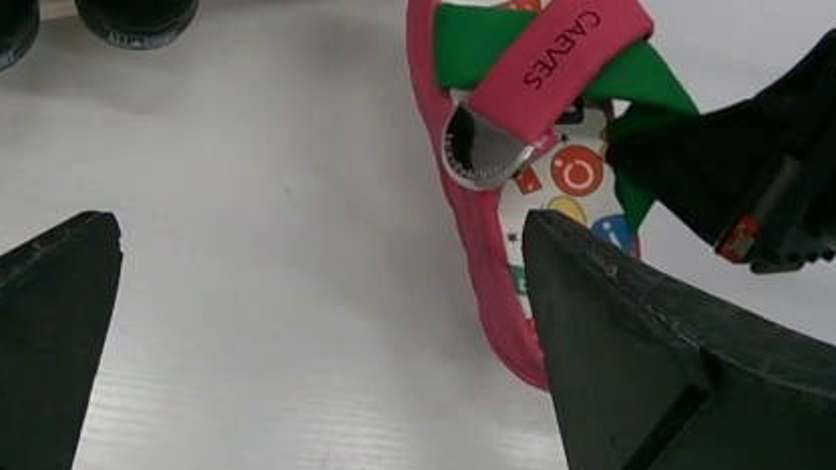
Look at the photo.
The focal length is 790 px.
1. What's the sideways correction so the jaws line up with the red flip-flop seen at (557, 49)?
0.10m right
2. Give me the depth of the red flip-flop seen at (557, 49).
About 0.36m
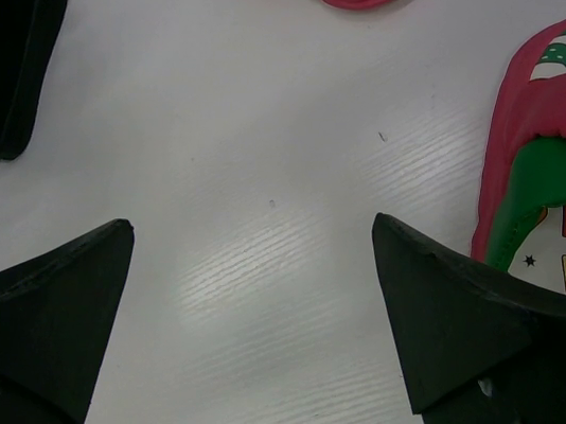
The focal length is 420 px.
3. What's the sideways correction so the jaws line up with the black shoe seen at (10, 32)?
0.22m left
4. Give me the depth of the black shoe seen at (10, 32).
About 0.36m
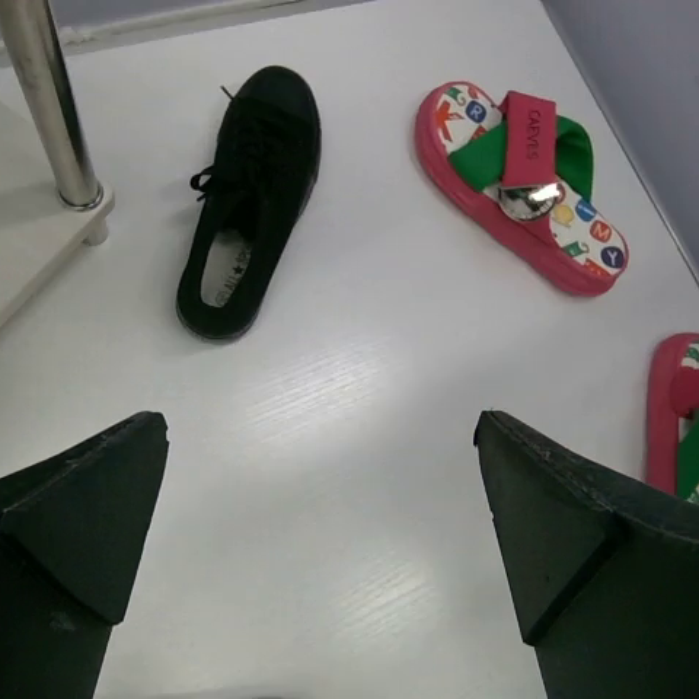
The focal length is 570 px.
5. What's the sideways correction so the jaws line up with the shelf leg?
0.15m left
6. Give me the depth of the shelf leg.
About 0.30m
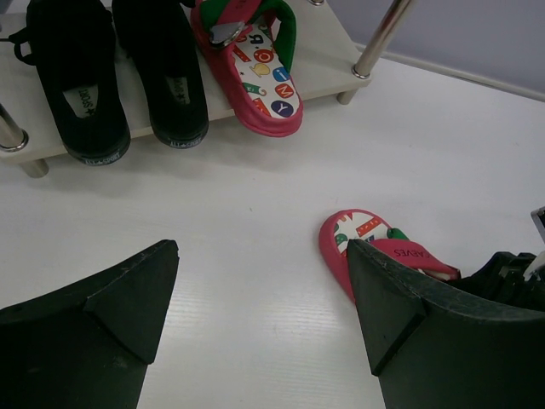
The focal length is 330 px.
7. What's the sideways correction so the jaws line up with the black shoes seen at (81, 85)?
0.20m left
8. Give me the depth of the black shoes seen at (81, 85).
About 0.36m
